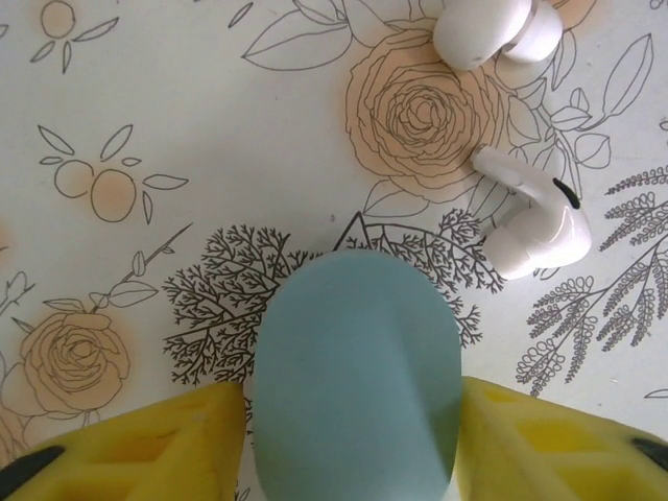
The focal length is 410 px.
Where along the depth axis is the teal case at pixel [355, 365], counting from the camera in cm? Answer in a sentence.
Answer: The teal case at pixel [355, 365] sits 7.4 cm from the camera.
If I'm looking through this camera, how far away is the point at [54, 328] in cm? Answer in a sentence.
Answer: Looking through the camera, the point at [54, 328] is about 10.1 cm away.
How far is the point at [37, 251] from me, looking through this camera in cm? Answer in a sentence.
Answer: In camera coordinates, the point at [37, 251] has a depth of 9.9 cm.
What's the distance from my viewpoint to the point at [634, 187] in cm? Answer in a sentence.
Answer: From the lens, the point at [634, 187] is about 9.9 cm away.
